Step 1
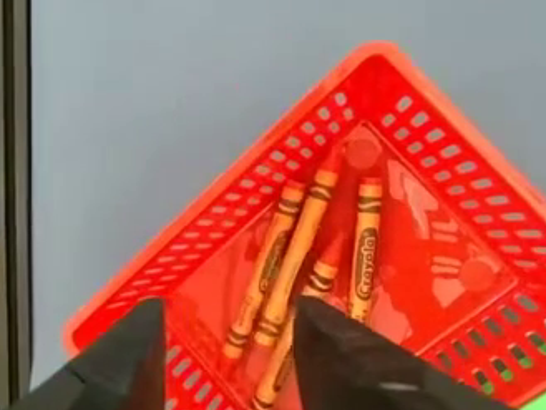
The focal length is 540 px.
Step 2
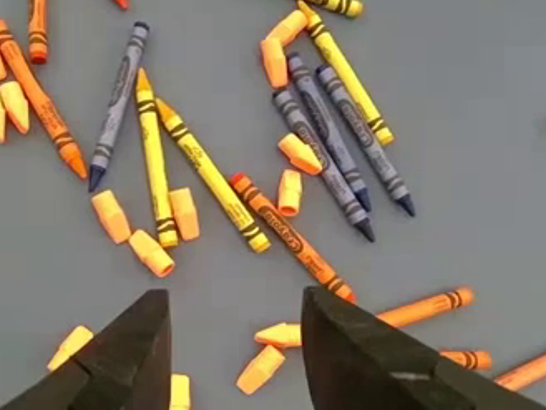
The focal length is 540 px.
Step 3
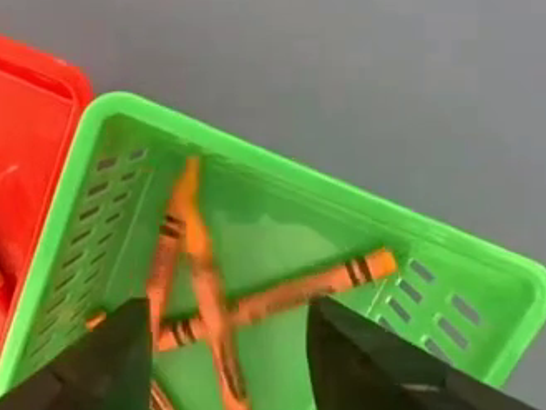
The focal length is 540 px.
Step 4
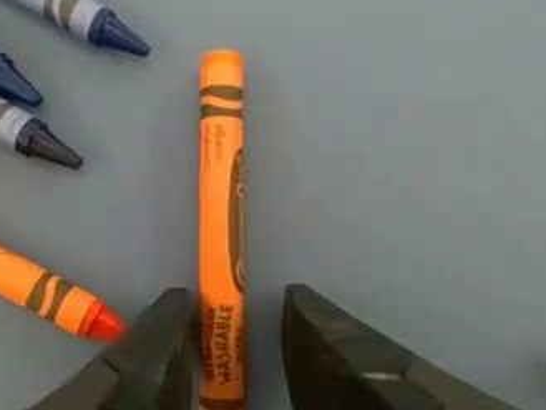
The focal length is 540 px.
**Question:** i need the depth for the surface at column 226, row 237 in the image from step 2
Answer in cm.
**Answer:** 26.7 cm.

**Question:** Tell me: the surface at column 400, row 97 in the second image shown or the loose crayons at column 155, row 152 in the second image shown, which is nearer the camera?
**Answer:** The loose crayons at column 155, row 152 in the second image shown.

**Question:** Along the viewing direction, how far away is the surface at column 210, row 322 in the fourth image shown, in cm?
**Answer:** 10.2 cm.

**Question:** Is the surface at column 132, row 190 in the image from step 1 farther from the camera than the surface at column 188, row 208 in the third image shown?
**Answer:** Yes.

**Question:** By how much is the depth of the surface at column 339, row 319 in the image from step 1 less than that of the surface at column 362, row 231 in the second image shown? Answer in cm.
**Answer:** 19.4 cm.

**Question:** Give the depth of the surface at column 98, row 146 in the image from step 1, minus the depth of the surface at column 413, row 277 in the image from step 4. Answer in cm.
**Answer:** 13.2 cm.

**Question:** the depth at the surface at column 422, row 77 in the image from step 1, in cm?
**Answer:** 16.8 cm.

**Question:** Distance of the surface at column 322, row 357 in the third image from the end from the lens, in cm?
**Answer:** 9.5 cm.

